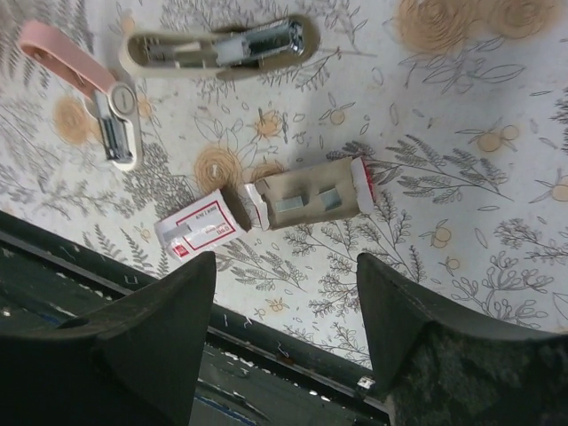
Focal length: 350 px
distance from the black rail located at (269, 370) to the pale beige block located at (221, 46)? Answer: 24.6 centimeters
Does the grey-brown tray located at (311, 197) stretch wider than 5.5 centimeters? (yes/no) Answer: No
Quick question, how long is the grey-brown tray located at (311, 197)? Answer: 8.0 centimeters
